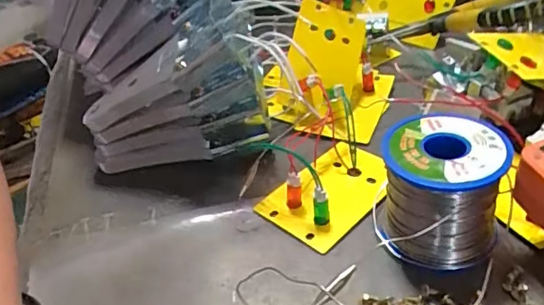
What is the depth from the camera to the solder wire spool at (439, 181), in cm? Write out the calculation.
Edges: (447, 112), (447, 270)
True size across the line of sight ~ 8.9 cm
Size in pixels = 270 - 112 = 158 px
Focal length ~ 510 px
Depth = focal length * true size / size in pixels = 510 * 8.9 / 158 = 28.7 cm
